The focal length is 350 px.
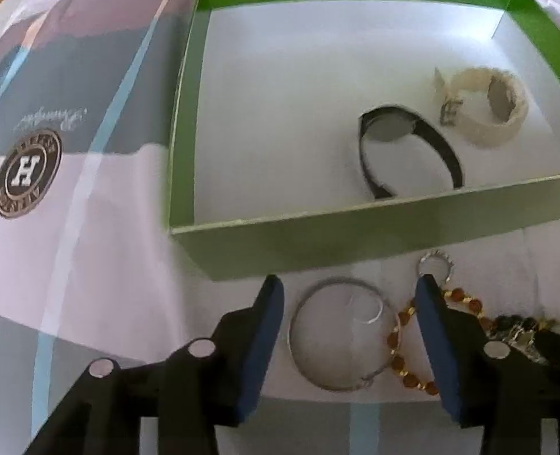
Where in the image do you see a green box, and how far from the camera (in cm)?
(290,242), 14.8 cm

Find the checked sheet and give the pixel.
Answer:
[35, 264]

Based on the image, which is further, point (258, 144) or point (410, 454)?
point (258, 144)

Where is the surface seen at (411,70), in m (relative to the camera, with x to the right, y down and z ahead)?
(0.102, -0.126, 0.246)

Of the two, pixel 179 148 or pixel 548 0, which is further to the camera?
pixel 548 0

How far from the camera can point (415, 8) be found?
238mm

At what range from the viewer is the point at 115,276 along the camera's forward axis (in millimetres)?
196

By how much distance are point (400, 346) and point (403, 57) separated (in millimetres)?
224

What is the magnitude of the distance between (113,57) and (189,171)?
205 millimetres

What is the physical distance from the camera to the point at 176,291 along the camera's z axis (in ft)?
0.617

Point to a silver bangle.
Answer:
(342,333)

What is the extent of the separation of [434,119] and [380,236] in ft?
0.408

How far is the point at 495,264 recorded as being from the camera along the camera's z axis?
0.597 feet

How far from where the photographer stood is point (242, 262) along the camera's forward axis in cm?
16.5

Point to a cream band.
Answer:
(491, 105)

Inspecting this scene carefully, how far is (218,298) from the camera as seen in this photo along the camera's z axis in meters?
0.187

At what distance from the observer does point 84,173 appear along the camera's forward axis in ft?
0.745

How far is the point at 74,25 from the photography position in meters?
0.308

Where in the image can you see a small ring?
(436, 261)

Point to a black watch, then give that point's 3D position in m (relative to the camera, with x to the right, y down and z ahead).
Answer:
(405, 156), at (0.081, -0.046, 0.215)

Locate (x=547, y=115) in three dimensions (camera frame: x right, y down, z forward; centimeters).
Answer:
(22.0, -9.1, 21.8)

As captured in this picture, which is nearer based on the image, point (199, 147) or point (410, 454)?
point (410, 454)

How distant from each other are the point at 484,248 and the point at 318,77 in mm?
171
